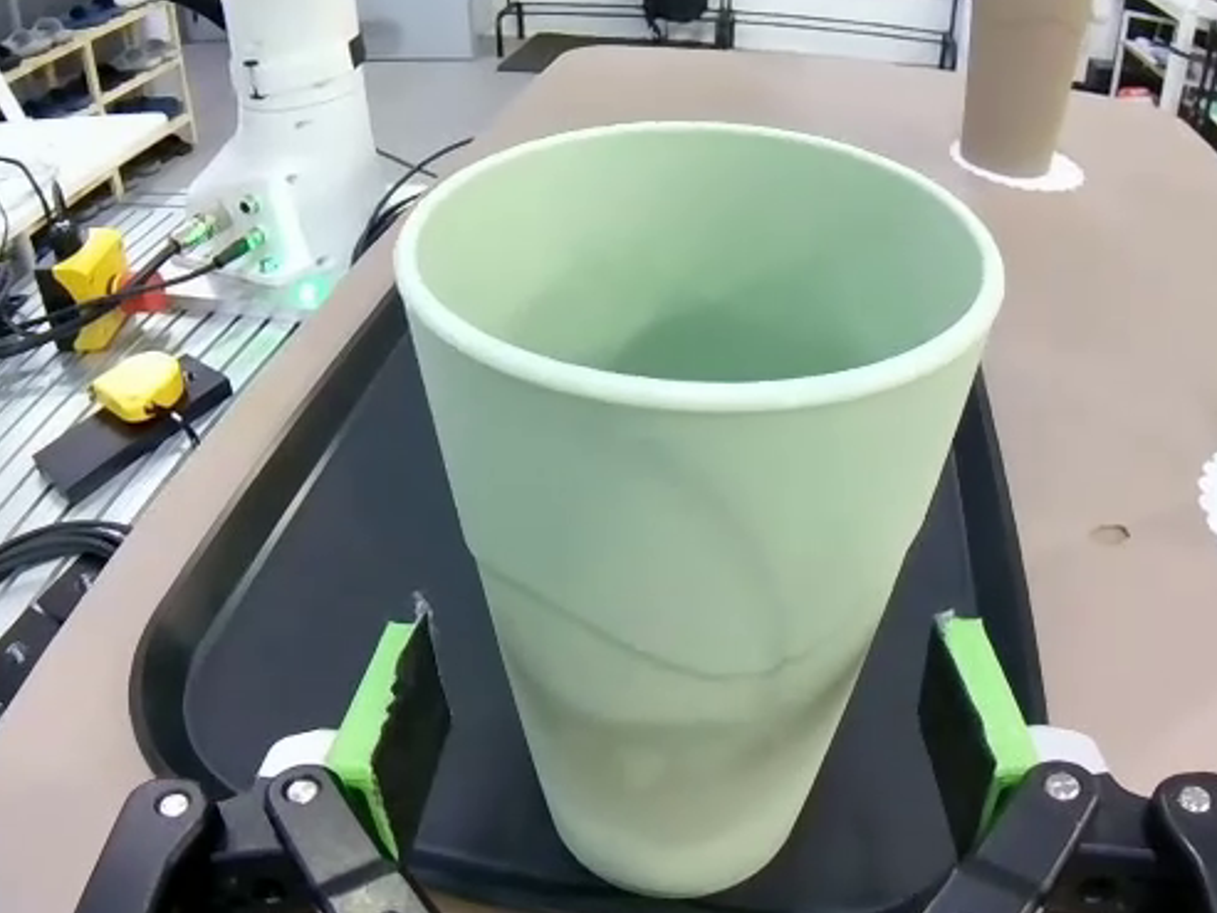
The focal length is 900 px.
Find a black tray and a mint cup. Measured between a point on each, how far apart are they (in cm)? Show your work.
Black tray: pixel (256, 644), depth ≈ 25.2 cm
Mint cup: pixel (701, 335), depth ≈ 18.1 cm
Difference across the image ≈ 16.2 cm
Depth difference = 25.2 - 18.1 = 7.1 cm
Total distance = √(difference across the image² + depth difference²) = √(16.2² + 7.1²) = 17.7 cm
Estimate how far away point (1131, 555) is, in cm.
28.7
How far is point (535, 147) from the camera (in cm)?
15.1
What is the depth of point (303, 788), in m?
0.09
